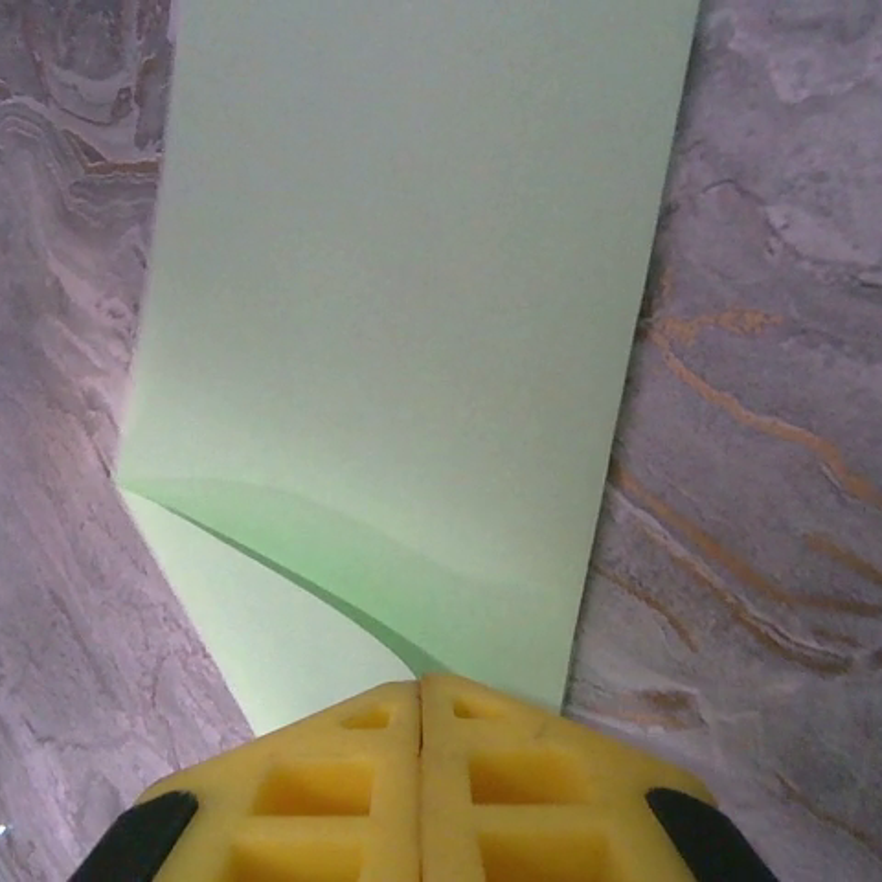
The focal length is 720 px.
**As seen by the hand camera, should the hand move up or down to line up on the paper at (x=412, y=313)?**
Up

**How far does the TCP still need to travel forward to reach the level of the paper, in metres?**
Around 0.045 meters

